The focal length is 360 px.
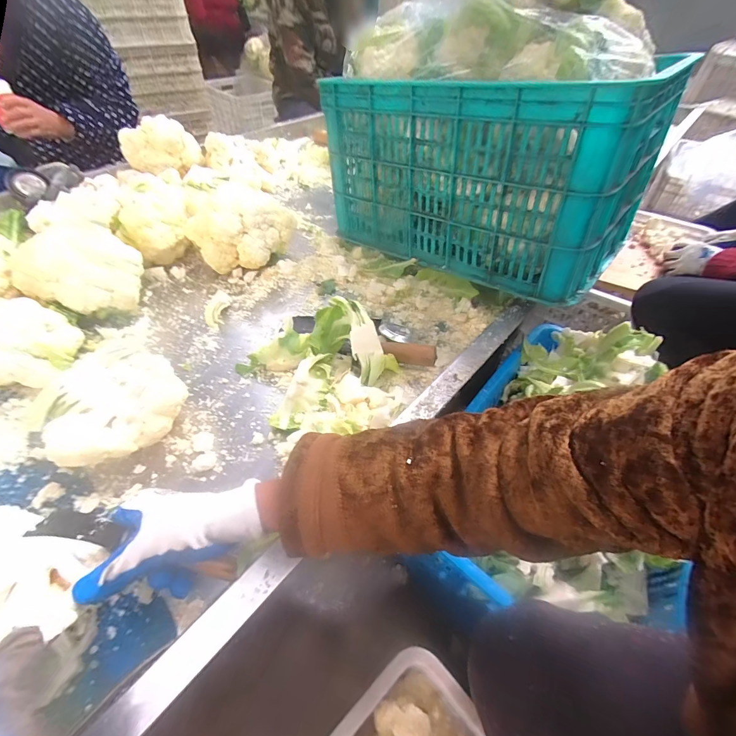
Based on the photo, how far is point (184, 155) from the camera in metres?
0.892

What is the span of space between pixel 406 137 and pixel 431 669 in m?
0.708

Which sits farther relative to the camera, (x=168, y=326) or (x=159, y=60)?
(x=159, y=60)

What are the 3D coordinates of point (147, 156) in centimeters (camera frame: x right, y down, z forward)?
(-52.7, -50.4, 87.0)

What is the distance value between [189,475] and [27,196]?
821 millimetres

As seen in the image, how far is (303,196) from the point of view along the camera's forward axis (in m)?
1.016

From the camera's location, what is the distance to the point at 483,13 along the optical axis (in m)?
0.461

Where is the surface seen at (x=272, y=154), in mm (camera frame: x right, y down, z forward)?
(-294, -651, 1107)

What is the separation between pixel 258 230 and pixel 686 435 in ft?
2.203

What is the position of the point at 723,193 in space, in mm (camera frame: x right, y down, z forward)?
(1259, -619, 1259)

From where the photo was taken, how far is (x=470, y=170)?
525 millimetres

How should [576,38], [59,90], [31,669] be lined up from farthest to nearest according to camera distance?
[59,90]
[576,38]
[31,669]

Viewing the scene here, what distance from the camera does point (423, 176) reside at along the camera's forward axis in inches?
22.59

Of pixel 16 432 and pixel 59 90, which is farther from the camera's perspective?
pixel 59 90

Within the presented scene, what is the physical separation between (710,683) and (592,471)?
0.142 meters

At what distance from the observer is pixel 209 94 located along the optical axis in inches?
82.96

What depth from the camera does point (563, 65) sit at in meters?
0.428

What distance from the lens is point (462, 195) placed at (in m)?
0.551

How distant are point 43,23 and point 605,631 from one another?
5.448 feet

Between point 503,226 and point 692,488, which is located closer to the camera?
point 692,488

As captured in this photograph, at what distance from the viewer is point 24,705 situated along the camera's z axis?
0.228 metres

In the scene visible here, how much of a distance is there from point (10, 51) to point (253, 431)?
126.3 cm

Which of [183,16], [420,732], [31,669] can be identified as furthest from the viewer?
[183,16]
